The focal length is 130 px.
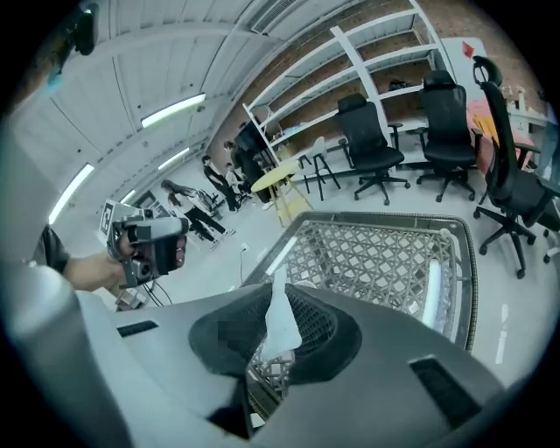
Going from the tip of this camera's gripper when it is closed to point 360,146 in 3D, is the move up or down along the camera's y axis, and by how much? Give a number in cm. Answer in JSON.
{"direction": "up", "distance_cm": 95.1}

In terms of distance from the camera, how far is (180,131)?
112.61 inches

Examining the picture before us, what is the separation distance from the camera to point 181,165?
4627 millimetres

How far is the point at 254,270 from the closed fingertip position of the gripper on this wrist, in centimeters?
40.8

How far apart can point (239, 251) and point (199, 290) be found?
2.937 ft

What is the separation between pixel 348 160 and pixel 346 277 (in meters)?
1.41

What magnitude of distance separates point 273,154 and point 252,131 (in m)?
0.80

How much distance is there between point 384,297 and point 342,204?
1.45m

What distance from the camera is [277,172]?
133.8 centimetres

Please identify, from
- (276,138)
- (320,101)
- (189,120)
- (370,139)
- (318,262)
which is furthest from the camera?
(189,120)

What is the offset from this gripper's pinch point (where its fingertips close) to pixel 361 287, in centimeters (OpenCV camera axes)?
(20.5, 10.5, 16.3)

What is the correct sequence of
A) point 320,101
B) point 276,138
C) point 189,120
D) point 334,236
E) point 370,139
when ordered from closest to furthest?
point 334,236 < point 370,139 < point 320,101 < point 276,138 < point 189,120

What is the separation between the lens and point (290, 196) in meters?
2.57

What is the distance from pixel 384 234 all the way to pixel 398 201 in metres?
1.19

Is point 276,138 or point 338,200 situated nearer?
point 338,200

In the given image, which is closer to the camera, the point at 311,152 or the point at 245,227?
the point at 311,152

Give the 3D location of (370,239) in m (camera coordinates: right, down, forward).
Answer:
(0.273, 0.053, 0.350)

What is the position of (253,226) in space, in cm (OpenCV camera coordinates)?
(-47.8, 8.1, 237.0)

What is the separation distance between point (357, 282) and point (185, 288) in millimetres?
2755

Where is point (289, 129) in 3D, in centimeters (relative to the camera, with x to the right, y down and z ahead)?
(16.6, -161.7, 203.1)

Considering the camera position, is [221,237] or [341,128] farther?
[221,237]

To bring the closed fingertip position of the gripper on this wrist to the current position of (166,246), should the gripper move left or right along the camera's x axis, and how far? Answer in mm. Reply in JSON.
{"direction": "left", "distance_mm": 165}

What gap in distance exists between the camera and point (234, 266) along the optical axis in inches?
68.21

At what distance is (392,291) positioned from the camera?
221mm

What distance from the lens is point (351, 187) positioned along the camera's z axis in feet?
5.49

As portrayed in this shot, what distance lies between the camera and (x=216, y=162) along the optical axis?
546.3cm

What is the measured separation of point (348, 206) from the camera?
142.7 cm
